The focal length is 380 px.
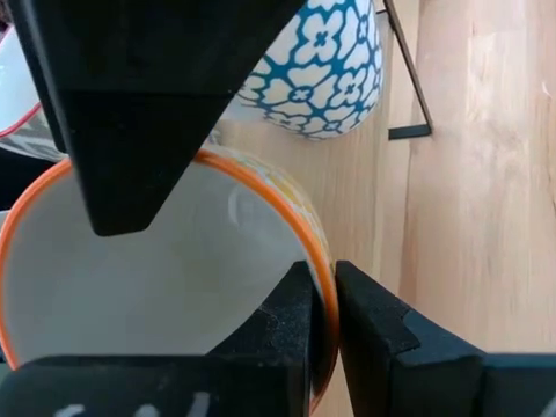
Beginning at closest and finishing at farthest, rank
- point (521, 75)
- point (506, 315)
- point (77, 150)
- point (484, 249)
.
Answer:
point (77, 150) < point (506, 315) < point (484, 249) < point (521, 75)

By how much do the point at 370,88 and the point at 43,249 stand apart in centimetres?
15.1

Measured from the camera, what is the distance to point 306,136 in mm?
203

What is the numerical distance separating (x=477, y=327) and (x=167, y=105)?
28.1 cm

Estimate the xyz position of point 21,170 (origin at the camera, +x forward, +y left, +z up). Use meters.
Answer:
(0.663, 0.446, 0.065)

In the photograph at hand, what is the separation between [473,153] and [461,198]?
0.041 metres

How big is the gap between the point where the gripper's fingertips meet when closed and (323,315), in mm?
21

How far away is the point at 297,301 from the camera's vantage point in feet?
0.256

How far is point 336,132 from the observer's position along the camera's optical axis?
7.76 inches

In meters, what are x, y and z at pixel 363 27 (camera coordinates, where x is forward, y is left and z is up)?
(0.152, -0.035, 0.074)

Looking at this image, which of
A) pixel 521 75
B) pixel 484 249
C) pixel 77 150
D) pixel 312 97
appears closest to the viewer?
pixel 77 150

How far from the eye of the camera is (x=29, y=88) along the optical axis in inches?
6.98

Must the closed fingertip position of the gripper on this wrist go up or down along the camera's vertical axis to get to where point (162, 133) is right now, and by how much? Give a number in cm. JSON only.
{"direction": "up", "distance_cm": 3.3}

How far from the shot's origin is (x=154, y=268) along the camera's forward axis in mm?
123

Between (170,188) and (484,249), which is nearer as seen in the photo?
(170,188)

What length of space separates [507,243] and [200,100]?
0.282 metres

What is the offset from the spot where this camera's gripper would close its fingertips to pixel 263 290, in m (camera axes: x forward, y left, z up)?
(0.015, 0.019, -0.008)

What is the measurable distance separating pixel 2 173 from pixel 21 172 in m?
0.027

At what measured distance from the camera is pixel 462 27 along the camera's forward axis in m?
0.350

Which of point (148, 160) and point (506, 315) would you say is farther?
point (506, 315)

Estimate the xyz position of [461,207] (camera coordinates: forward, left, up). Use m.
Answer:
(0.300, -0.150, 0.000)

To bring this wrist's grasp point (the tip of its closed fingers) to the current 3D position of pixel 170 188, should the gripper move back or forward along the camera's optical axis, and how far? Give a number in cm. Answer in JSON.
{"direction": "back", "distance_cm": 2.6}

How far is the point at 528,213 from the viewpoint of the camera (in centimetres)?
27.4

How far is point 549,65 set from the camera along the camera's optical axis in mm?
299

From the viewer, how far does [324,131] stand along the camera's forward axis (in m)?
0.193

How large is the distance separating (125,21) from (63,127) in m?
0.021

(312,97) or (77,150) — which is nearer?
(77,150)
